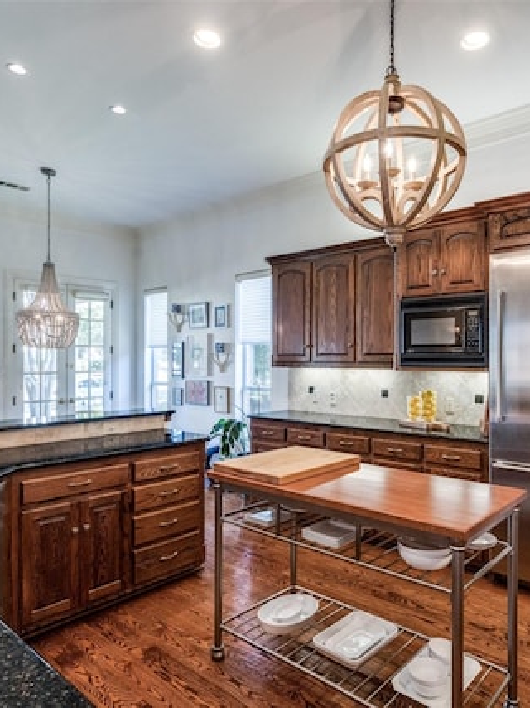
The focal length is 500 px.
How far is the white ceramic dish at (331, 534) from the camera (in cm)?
227.3
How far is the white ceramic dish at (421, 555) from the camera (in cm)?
191.2
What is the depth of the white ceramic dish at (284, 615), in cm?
242.2
